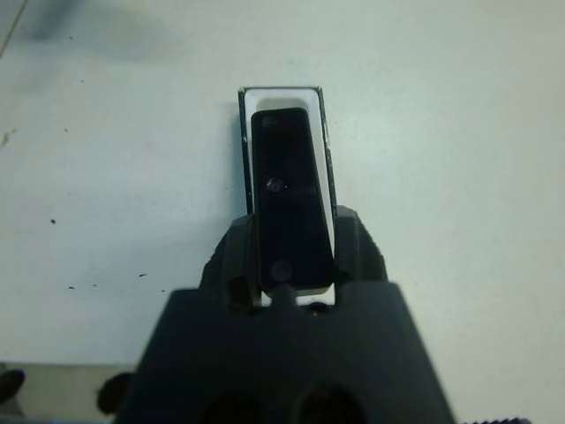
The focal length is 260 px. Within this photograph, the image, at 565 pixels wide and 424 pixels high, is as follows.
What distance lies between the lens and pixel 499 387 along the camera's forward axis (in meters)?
0.166

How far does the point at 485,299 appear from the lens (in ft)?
0.572

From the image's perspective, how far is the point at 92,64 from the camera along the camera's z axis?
0.167 meters

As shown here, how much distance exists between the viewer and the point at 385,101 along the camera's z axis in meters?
0.190

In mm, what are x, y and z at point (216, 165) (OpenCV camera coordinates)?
(-47, -39, 166)

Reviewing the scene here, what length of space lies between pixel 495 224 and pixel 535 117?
10.3 cm

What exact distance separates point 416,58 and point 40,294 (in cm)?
29.4

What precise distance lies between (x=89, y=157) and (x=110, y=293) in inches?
3.26

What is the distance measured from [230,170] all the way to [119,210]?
69 millimetres

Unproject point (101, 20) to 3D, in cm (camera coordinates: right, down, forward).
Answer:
(-13.0, -14.0, 17.3)

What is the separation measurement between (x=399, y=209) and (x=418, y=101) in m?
0.086

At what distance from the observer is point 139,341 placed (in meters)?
0.144

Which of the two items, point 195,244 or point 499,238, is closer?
point 195,244

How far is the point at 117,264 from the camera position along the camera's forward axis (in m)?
0.149

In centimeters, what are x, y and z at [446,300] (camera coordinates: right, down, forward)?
(10.1, 4.8, 17.1)

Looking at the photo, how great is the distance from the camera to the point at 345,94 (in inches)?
7.37

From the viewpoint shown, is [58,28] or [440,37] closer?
[58,28]

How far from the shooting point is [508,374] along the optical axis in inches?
6.61

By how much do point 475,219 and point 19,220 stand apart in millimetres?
288

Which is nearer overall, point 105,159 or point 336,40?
point 105,159

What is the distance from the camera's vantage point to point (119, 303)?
146 millimetres
